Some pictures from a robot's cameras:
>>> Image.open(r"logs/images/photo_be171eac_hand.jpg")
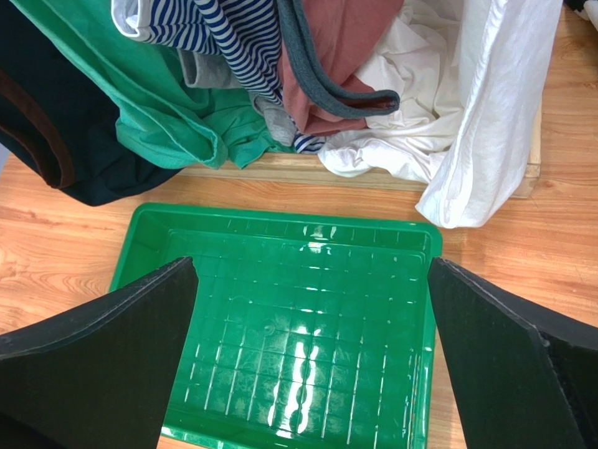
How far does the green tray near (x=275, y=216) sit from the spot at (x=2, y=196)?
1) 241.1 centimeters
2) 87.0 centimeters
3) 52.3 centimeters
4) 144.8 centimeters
3)
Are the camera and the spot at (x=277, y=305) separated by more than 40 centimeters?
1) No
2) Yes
2)
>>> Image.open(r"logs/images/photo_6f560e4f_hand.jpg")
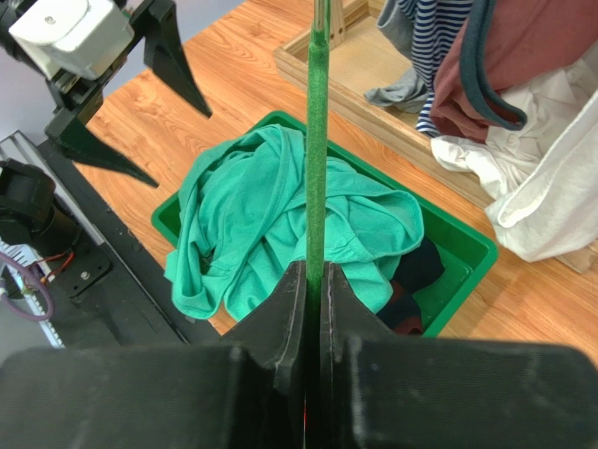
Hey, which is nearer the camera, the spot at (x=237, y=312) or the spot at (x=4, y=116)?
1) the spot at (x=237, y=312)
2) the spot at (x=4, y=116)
1)
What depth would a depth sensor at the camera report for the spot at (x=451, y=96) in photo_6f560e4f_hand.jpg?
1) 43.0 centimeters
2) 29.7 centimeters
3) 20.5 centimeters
1)
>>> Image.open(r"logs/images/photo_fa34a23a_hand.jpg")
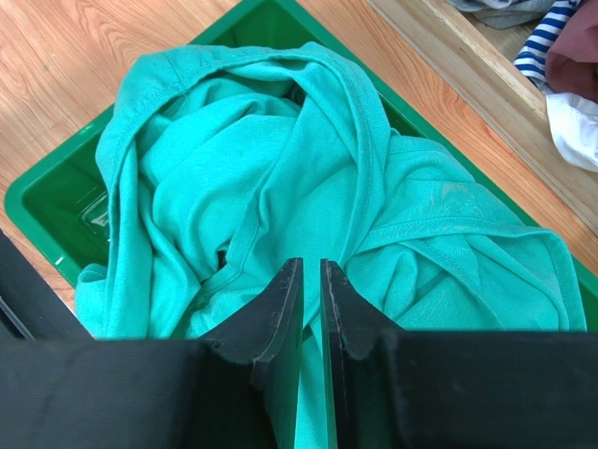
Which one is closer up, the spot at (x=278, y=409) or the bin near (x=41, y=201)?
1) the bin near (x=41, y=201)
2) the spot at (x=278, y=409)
2)
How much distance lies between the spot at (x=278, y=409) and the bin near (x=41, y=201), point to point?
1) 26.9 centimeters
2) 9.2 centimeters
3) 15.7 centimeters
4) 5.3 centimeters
1)
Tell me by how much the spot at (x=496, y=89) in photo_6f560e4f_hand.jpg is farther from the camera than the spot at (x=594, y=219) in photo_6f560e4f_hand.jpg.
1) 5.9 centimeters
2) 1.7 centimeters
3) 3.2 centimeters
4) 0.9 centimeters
1)
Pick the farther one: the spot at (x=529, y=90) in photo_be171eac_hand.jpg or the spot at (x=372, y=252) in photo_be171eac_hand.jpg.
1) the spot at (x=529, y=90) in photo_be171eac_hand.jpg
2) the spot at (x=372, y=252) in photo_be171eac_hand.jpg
2)
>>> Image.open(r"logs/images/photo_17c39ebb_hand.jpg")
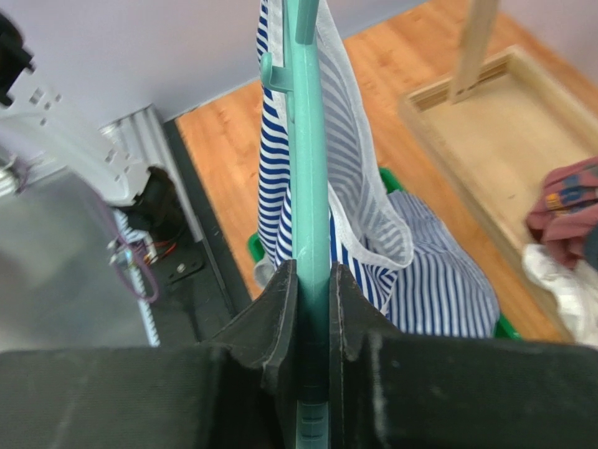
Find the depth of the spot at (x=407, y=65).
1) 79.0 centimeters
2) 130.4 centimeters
1)
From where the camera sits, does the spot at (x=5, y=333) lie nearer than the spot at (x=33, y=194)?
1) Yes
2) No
1)
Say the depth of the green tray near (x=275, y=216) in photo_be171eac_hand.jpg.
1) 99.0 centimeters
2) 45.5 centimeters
2)
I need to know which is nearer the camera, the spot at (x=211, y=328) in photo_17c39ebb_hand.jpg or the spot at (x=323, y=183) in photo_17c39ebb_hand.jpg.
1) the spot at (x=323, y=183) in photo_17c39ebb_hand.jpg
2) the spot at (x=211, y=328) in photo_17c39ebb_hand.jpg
1)
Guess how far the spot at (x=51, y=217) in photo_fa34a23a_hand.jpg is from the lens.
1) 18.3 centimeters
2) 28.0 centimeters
2)
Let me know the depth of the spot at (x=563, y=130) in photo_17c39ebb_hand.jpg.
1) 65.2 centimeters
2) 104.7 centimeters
1)
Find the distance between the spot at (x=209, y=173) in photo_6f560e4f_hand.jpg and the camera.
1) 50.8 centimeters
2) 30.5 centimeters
1)
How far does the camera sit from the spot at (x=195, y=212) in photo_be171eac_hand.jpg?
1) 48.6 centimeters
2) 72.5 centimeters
1)
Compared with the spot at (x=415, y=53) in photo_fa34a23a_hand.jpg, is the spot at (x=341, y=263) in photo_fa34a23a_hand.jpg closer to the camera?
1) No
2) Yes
2)
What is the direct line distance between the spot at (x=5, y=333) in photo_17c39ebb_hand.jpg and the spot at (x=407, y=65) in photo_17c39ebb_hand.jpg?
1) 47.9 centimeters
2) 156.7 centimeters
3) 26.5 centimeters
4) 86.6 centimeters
4)
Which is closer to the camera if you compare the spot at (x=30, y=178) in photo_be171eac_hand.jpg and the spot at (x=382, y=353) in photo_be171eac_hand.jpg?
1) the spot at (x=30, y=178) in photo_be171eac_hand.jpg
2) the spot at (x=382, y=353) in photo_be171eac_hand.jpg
2)
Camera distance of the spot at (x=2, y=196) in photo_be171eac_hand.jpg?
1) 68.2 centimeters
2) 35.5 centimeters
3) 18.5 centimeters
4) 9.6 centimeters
1)
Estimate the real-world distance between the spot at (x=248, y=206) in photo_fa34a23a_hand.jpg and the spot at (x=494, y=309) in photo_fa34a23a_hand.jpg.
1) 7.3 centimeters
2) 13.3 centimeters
2)
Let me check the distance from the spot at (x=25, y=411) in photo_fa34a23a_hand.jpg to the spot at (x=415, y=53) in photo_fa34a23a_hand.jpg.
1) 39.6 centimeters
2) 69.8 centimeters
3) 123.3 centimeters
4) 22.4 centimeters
1)
